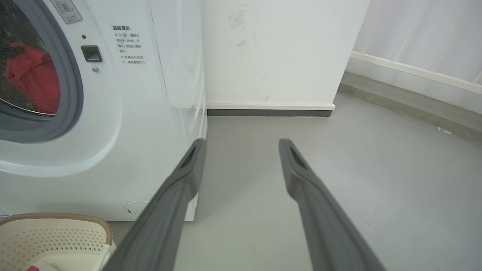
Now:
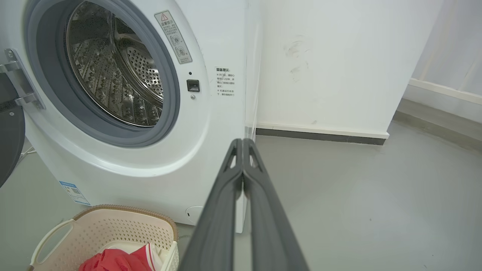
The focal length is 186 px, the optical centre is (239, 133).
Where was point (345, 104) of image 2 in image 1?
[293, 78]
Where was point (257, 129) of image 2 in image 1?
[208, 110]
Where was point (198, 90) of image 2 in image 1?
[99, 59]
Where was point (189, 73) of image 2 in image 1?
[83, 36]
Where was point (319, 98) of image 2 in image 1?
[268, 72]
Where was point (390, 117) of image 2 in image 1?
[335, 89]
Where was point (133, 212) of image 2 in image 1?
[56, 218]
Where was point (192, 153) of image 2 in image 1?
[113, 140]
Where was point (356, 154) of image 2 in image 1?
[306, 127]
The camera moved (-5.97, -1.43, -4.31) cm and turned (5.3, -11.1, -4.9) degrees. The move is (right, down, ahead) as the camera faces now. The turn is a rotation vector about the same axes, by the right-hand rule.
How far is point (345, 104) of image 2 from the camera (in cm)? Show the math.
Same point in image 1: (293, 78)
Lens distortion: small
With the camera's turn undone = (293, 78) rotated by (-5.3, 11.1, 4.9) degrees = (337, 99)
Disparity in x = 337 - 345 = -8 px, too small to triangulate
Depth by eye ≈ 87.6 cm
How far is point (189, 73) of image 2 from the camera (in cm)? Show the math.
Same point in image 1: (83, 36)
Lens distortion: too large to triangulate
Depth by eye ≈ 33.0 cm
